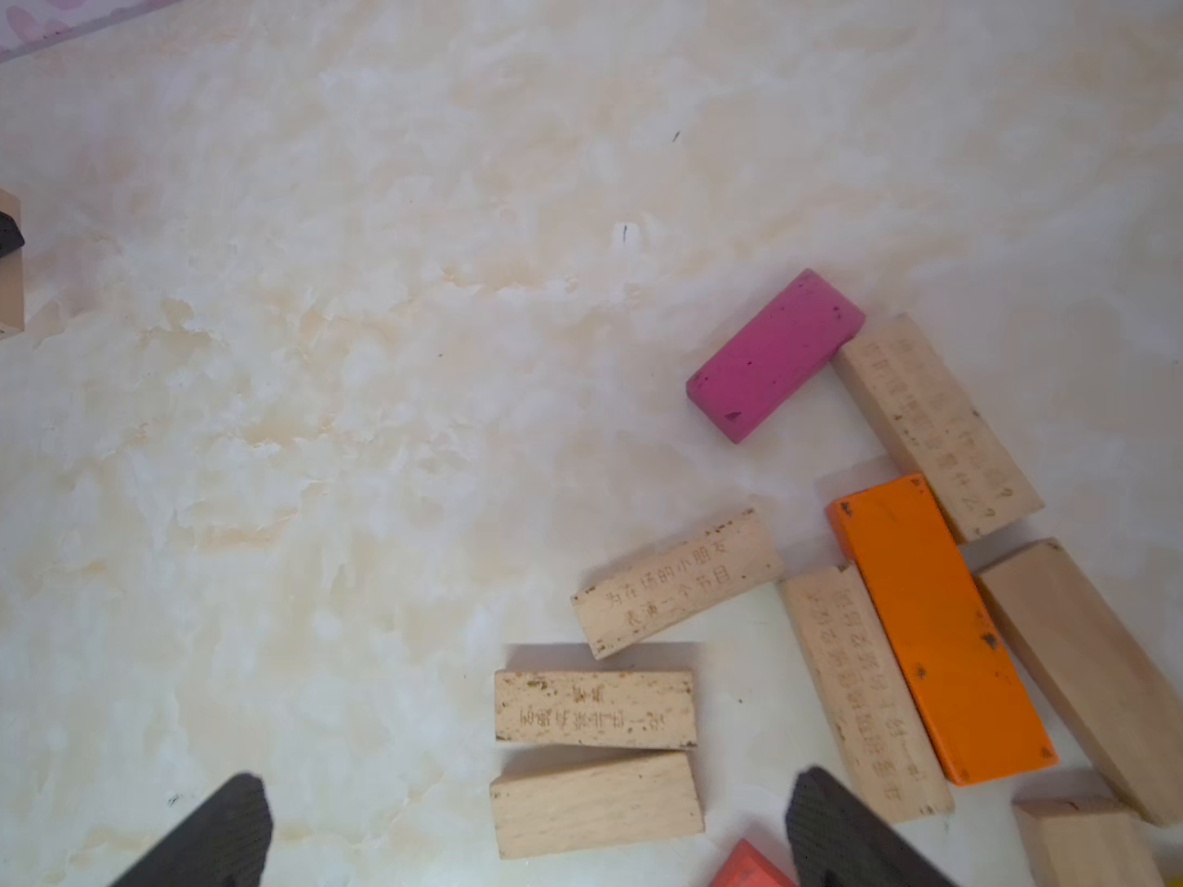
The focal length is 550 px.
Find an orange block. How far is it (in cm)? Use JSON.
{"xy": [974, 705], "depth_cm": 17.2}
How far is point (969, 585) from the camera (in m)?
0.178
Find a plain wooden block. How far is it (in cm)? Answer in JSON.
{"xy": [626, 800], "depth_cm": 19.5}
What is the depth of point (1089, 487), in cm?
18.5
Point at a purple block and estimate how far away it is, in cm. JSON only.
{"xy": [789, 341], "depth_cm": 20.7}
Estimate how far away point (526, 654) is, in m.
0.230
